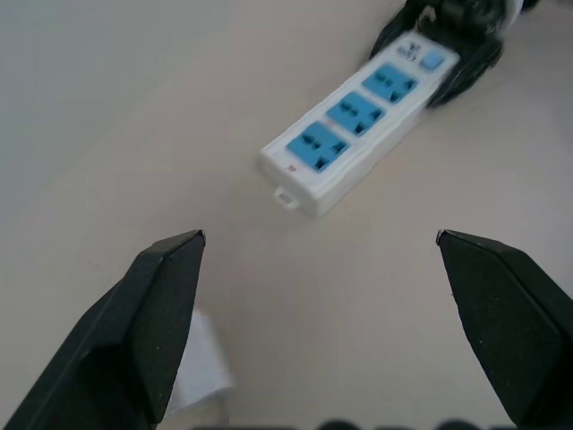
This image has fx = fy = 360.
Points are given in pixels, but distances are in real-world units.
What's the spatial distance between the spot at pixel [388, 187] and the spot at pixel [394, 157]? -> 30 mm
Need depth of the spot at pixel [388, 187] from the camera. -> 261 mm
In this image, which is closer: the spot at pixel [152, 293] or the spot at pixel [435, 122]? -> the spot at pixel [152, 293]
